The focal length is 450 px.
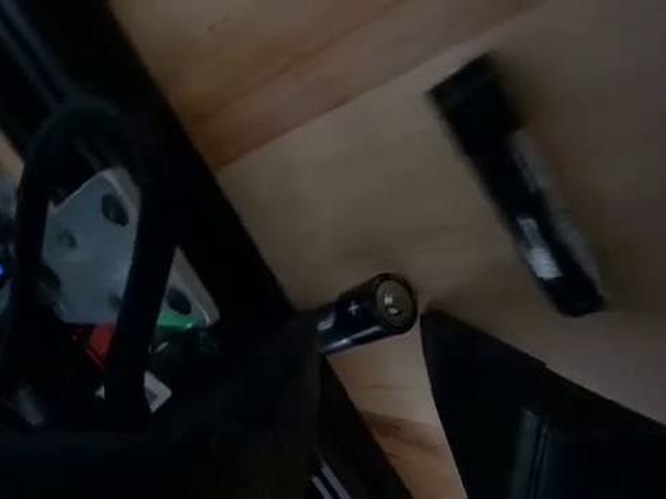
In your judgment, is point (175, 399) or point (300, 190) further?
point (175, 399)

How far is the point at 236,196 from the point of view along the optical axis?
0.376 ft

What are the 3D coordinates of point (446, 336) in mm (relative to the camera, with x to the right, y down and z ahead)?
(23, 18, 92)

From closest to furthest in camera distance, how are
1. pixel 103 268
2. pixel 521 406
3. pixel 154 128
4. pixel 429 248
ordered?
pixel 521 406 < pixel 429 248 < pixel 154 128 < pixel 103 268

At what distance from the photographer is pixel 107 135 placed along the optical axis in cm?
11.0

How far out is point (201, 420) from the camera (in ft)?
0.181

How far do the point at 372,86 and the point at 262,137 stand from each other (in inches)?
1.24

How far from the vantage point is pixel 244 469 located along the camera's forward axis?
0.157ft

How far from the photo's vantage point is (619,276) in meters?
0.068

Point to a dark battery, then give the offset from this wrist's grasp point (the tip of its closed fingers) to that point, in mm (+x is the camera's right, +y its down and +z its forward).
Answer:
(360, 311), offset (-3, -6, -9)

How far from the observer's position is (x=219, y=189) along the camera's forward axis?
0.383 feet

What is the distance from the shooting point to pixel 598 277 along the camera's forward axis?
0.230ft

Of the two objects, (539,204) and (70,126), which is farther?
(70,126)

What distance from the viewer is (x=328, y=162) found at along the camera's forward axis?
0.295 ft

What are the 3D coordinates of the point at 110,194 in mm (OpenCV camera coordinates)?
(-57, -14, 113)

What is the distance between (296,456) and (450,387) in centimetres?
3.5
